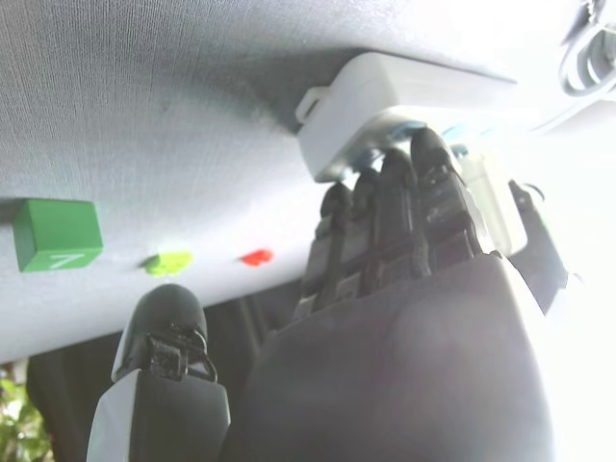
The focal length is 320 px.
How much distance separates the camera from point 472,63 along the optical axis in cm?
19.2

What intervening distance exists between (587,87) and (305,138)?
0.737 ft

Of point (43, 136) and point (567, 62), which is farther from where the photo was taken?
point (567, 62)

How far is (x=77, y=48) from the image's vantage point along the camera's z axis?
96 millimetres

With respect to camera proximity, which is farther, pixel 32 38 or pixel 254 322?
pixel 254 322

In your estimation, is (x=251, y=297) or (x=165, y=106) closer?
(x=165, y=106)

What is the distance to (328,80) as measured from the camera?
159 millimetres

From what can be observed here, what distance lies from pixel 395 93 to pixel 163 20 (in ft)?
0.309

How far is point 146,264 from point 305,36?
0.280 m

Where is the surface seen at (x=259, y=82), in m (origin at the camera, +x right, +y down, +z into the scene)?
(-0.032, -0.074, 0.142)

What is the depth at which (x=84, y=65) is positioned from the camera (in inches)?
4.04

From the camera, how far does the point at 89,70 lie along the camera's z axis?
105 millimetres

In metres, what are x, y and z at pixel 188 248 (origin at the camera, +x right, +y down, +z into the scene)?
(-0.146, 0.003, 0.326)

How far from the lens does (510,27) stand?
0.171 meters

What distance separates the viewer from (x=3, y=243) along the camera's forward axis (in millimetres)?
179

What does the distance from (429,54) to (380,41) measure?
0.126 feet

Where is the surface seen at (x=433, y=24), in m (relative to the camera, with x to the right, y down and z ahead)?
(0.049, -0.105, 0.149)

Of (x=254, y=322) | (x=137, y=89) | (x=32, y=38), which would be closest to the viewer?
(x=32, y=38)

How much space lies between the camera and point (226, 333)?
0.838 metres

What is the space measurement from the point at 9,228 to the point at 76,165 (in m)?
0.067

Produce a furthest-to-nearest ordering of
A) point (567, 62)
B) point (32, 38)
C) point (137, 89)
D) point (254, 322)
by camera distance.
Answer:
point (254, 322) > point (567, 62) > point (137, 89) > point (32, 38)

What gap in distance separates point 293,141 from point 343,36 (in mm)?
78

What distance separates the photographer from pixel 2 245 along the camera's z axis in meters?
0.180
